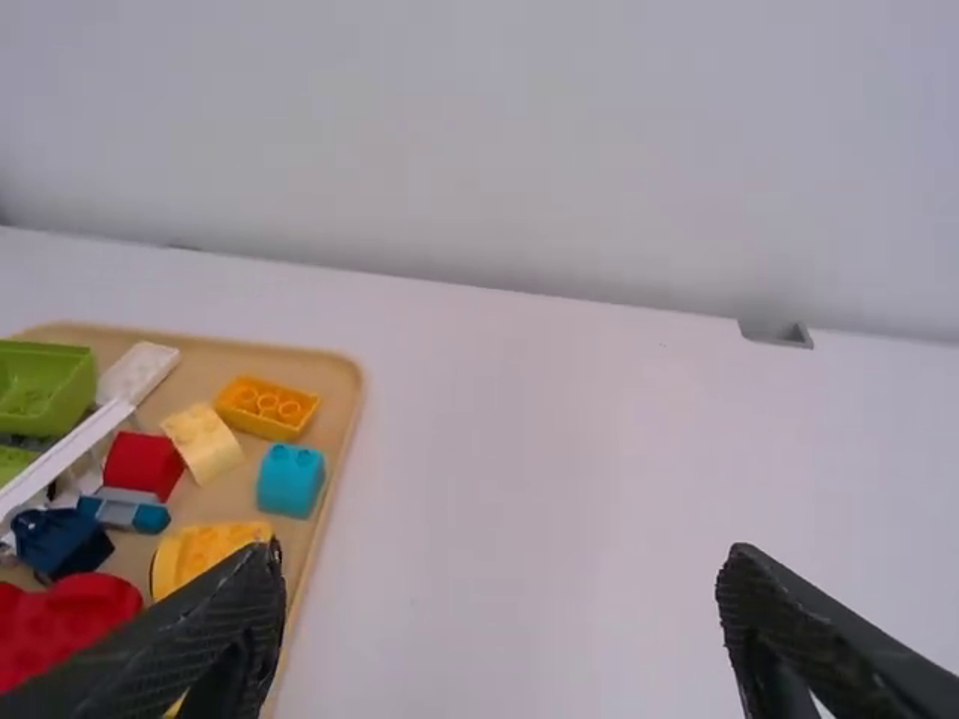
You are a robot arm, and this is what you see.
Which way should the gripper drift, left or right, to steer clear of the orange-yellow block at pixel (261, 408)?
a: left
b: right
b
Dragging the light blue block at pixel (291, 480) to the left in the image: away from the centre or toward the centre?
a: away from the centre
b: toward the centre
a
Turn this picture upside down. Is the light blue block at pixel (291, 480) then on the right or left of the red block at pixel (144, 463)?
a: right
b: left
b
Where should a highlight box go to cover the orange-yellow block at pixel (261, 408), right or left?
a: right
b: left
b
